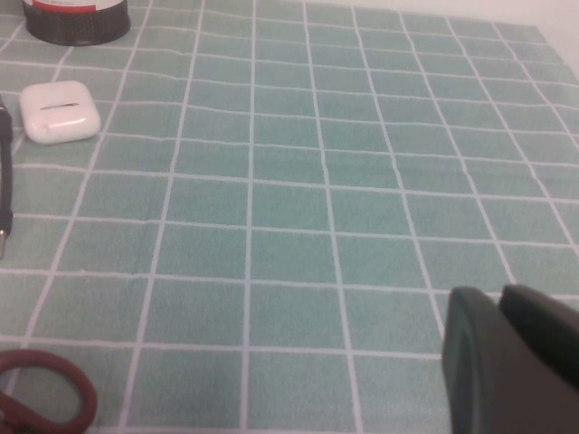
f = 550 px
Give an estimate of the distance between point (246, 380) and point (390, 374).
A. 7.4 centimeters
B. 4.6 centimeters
A.
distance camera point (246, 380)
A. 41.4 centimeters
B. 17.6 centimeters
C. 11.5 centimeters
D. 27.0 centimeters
D.
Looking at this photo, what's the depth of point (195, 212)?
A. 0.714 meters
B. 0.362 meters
B.
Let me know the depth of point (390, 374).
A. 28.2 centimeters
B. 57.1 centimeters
A.
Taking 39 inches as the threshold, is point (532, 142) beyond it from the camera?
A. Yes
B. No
B.
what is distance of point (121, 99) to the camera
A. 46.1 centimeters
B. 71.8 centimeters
A.
